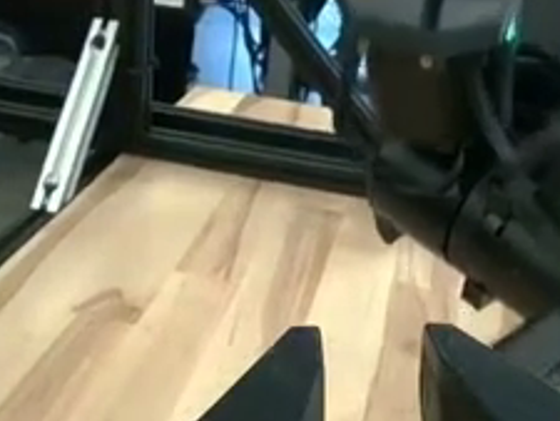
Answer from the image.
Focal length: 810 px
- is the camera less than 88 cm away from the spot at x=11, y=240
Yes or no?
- Yes
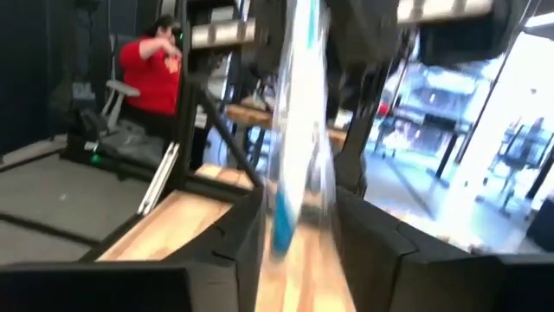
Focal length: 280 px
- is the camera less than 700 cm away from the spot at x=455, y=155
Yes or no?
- Yes
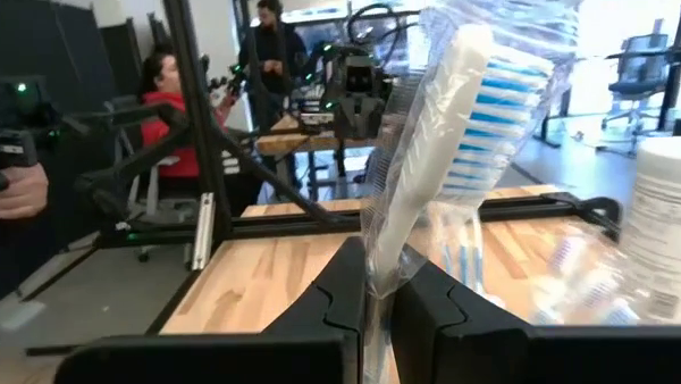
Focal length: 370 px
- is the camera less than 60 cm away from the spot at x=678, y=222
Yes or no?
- Yes
